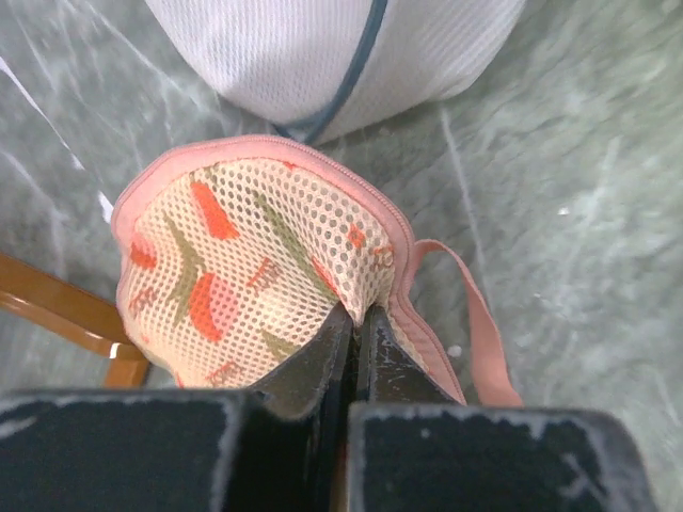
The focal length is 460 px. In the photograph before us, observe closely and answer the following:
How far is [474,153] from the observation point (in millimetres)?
248

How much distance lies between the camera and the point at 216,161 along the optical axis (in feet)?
0.500

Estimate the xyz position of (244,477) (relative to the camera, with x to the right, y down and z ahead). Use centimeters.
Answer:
(-0.7, 1.7, 3.7)

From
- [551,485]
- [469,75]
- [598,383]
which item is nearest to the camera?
[551,485]

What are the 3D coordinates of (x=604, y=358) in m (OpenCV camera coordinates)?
(0.144, 0.056, 0.238)

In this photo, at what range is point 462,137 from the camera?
24.9cm

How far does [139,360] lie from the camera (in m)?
0.277

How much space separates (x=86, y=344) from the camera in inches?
10.39

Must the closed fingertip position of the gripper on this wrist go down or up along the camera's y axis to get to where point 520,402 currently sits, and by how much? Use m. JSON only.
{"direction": "down", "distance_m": 0.064}

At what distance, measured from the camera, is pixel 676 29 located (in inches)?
8.67

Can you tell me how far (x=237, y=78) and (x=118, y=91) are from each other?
0.290 feet

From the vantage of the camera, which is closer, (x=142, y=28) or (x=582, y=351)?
(x=582, y=351)

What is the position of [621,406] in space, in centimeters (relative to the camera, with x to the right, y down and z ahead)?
(15.4, 8.3, 23.8)

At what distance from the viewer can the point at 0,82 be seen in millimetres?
314

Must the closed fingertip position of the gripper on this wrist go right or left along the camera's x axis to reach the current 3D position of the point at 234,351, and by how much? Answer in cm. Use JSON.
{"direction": "left", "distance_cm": 4.6}

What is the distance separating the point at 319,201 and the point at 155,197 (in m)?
0.070

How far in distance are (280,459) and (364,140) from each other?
0.233 meters

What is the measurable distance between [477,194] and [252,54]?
141mm

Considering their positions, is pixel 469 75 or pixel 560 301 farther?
pixel 560 301

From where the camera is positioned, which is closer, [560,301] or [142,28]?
[560,301]

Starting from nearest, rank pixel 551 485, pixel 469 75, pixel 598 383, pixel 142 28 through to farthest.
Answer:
1. pixel 551 485
2. pixel 469 75
3. pixel 598 383
4. pixel 142 28

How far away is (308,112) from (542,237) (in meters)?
0.141

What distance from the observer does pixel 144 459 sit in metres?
0.033

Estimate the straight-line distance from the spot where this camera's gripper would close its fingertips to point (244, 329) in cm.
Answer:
4.7

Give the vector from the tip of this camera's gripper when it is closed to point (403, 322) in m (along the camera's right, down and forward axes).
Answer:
(0.013, 0.003, 0.000)

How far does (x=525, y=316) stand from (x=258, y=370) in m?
0.153

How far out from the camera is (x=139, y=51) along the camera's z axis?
0.290 m
